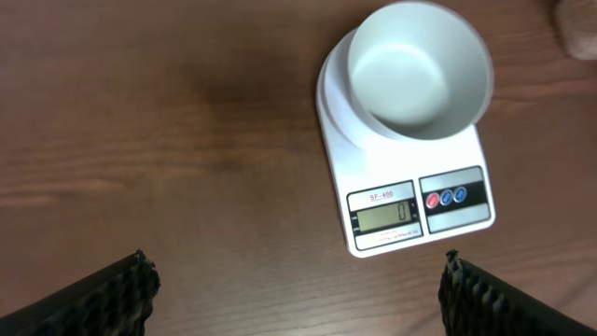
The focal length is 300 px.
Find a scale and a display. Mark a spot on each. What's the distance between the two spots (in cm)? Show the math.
Scale: pixel (411, 182), depth ≈ 29.1 cm
Display: pixel (393, 214), depth ≈ 28.8 cm
Difference across the image ≈ 3.5 cm
Depth difference = 29.1 - 28.8 = 0.3 cm
Distance = sqrt(difference across the image^2 + depth difference^2) = sqrt(3.5^2 + 0.3^2) = 3.5 cm
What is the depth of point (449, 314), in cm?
9.2
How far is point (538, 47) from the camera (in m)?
0.35
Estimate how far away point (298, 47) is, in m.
0.33
